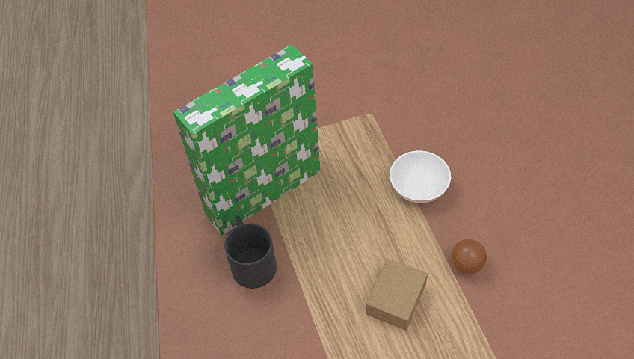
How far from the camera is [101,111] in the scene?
246.3cm

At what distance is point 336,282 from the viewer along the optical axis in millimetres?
1246

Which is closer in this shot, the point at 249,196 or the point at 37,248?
the point at 249,196

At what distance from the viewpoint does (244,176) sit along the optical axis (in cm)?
122.8

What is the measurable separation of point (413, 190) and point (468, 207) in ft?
0.324

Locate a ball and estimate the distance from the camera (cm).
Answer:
(469, 256), 120.2 cm

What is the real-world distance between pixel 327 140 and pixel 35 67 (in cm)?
156.3

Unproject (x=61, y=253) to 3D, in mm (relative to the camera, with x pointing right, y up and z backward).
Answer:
(-729, -212, -2166)

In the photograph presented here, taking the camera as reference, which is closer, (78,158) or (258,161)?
(258,161)

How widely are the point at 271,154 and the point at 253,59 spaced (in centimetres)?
37.1

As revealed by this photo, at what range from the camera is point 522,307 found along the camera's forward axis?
120.6 cm

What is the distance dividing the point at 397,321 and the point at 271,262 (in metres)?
0.220

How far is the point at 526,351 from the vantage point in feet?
3.821

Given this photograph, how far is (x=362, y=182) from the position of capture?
1356 millimetres

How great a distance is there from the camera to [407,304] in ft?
3.855

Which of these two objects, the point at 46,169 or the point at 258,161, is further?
the point at 46,169

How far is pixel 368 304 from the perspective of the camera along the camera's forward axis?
117.7cm

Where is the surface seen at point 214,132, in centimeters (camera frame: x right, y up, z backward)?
(-14.8, 6.9, -110.3)
